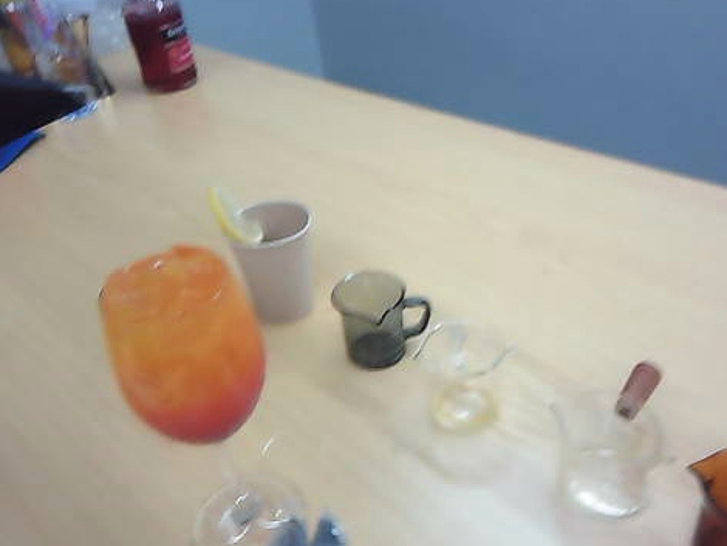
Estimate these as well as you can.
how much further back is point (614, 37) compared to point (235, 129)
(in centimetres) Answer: roughly 49.9 centimetres
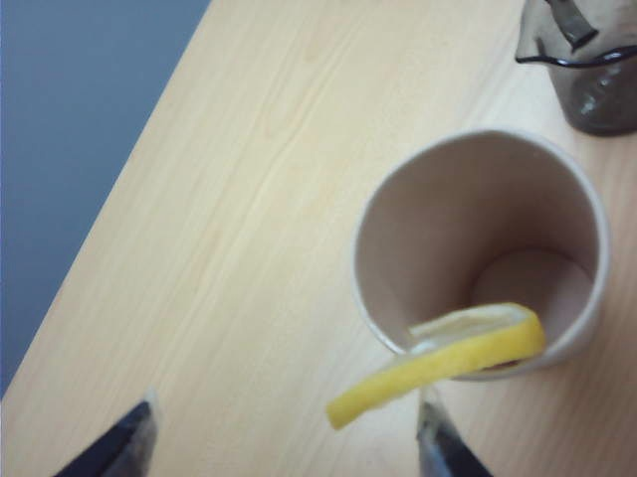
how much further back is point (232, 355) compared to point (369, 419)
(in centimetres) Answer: roughly 6.8 centimetres
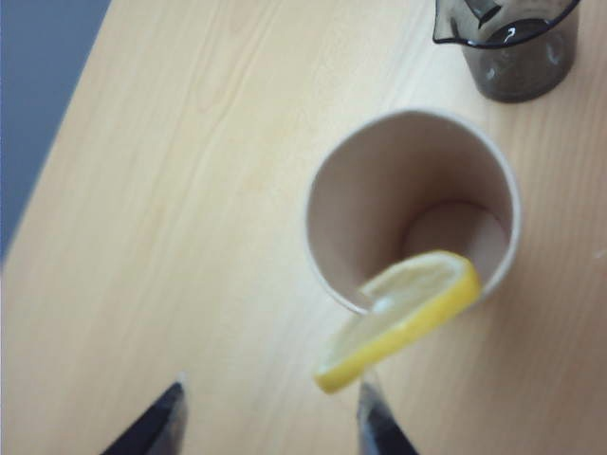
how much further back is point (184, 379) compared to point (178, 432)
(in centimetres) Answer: roughly 20.1 centimetres
